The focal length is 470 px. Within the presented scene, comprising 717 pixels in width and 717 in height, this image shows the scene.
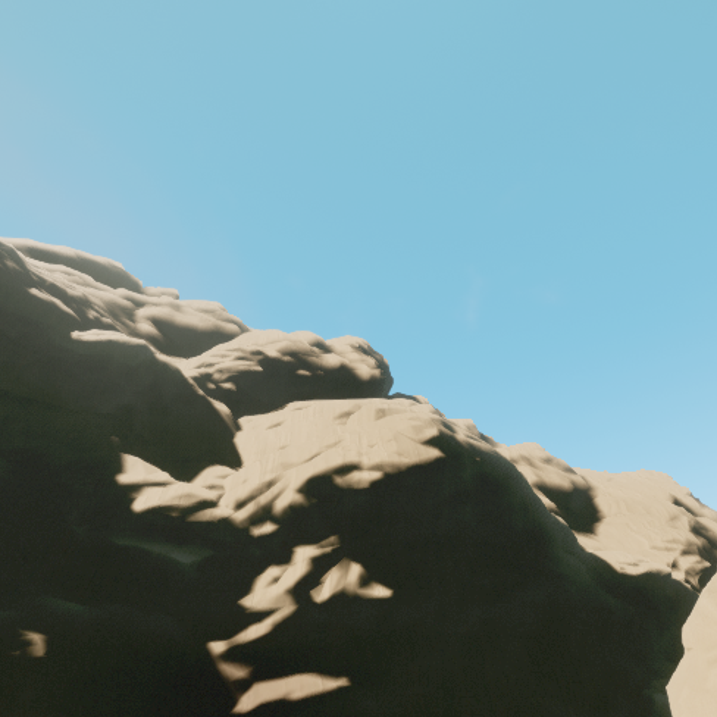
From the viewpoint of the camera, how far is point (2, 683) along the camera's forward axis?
25.7 meters

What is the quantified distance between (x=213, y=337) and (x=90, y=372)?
95.8ft

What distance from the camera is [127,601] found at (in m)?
33.6

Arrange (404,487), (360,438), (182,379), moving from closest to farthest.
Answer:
1. (404,487)
2. (360,438)
3. (182,379)

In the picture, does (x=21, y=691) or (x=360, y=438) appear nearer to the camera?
(x=21, y=691)

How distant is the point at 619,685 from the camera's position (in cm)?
4203

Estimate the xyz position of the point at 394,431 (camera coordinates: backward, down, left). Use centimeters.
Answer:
(-4697, 725, -378)

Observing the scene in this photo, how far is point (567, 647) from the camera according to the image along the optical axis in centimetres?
4281

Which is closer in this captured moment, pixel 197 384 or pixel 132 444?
pixel 132 444

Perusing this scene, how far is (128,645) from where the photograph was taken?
2927 centimetres

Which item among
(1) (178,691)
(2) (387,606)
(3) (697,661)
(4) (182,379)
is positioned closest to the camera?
(3) (697,661)

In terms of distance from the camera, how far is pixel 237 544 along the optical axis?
3960 centimetres

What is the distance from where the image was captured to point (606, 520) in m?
74.1

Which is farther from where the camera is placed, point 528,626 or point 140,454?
point 140,454

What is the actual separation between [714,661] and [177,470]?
43.1 m

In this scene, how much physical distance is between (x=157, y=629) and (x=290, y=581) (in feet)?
29.8

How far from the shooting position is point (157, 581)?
1455 inches

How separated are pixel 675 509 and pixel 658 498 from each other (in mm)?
3543

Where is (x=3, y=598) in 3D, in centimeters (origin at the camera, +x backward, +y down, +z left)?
(-2976, 1384, 2027)

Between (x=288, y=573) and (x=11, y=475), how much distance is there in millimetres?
21785

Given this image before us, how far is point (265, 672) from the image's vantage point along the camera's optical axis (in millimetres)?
32317

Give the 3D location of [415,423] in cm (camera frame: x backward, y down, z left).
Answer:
(-4856, 678, -605)

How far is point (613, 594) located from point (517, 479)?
1686 centimetres
